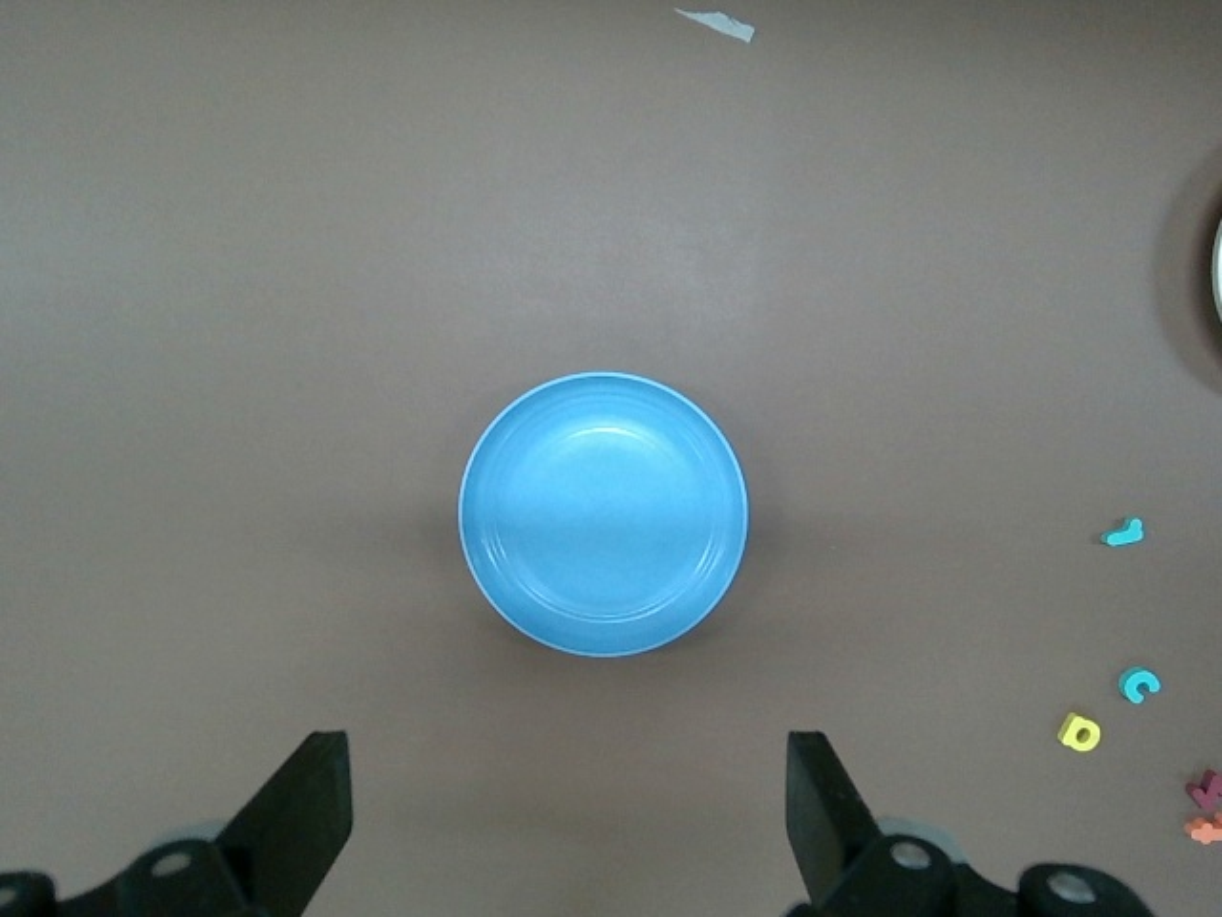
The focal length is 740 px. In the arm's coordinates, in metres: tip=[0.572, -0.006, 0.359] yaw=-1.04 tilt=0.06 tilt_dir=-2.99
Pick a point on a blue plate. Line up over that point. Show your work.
Blue plate: at (604, 491)
Spot straight below the gripper: (614, 479)
Gap right in the image ≈ -0.007 m
Gap up in the image ≈ -0.008 m
Image right, in the arm's axes = (cos(yaw), sin(yaw)) = (cos(-1.04), sin(-1.04)) = (0.506, -0.862)
Image up, in the arm's axes = (-sin(yaw), cos(yaw)) = (0.862, 0.506)
Move = gap right · image right + gap up · image up = -0.007 · (0.506, -0.862) + (-0.008) · (0.862, 0.506) = (-0.010, 0.002) m
Target = tip + move = (0.572, -0.006) + (-0.010, 0.002) = (0.562, -0.004) m
Distance to move = √((-0.010)² + 0.002²) = 0.010 m
Lined up before the move (within 0.02 m)? 0.010 < 0.02, so yes
